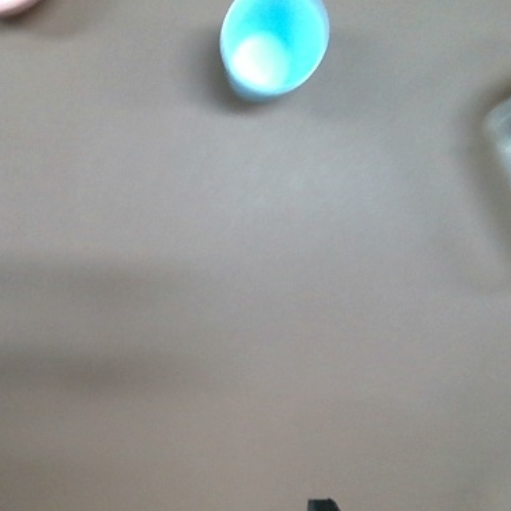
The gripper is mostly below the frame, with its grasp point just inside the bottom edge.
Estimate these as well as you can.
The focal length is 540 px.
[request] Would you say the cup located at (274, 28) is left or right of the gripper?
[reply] Right.
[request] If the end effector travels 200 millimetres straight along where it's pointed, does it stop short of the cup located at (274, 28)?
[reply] Yes.
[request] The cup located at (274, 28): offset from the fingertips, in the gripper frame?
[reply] 89 millimetres to the right, then 270 millimetres up, then 326 millimetres forward.
